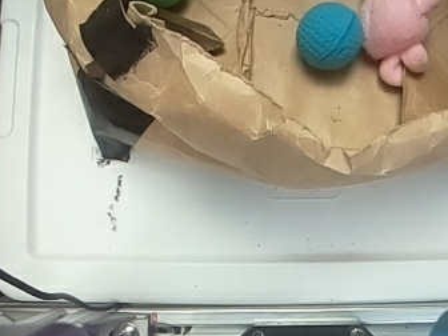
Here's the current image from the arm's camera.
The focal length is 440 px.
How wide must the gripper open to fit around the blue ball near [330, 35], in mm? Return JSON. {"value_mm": 40}
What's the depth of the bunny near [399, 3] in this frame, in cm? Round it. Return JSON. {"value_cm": 25}
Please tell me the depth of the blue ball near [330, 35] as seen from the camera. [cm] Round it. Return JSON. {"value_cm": 25}
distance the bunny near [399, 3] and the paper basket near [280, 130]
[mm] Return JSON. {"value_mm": 153}
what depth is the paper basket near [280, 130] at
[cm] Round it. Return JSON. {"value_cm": 16}
